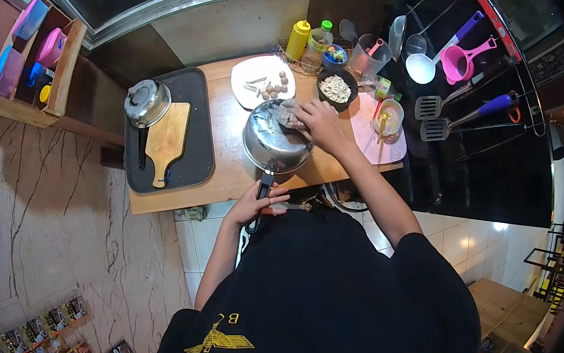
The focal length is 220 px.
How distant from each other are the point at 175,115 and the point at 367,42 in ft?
2.55

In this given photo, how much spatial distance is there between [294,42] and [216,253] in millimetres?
686

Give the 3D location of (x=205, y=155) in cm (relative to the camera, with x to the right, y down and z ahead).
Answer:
(-25.1, -7.0, 68.9)

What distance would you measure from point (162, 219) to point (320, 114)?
48.29 inches

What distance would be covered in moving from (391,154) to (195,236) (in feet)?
4.17

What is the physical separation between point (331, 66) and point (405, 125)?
13.99 inches

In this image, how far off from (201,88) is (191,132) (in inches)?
6.73

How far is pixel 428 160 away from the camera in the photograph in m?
0.59

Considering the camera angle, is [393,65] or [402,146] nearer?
[393,65]

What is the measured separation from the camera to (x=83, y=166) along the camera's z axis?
58.7cm

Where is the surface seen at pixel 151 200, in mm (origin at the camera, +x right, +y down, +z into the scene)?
(-452, 86, 662)

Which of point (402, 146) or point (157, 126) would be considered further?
point (402, 146)

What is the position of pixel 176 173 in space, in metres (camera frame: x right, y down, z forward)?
(-0.356, -0.011, 0.679)

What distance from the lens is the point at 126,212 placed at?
0.86 m

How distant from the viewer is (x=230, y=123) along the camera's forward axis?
71.8 cm

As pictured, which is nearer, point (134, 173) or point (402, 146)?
point (134, 173)

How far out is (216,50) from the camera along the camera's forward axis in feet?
2.33

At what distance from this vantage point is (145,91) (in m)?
0.61

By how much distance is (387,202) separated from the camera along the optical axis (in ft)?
1.29

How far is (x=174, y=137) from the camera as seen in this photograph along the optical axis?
66.7 cm

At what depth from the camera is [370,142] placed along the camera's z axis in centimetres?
75.1
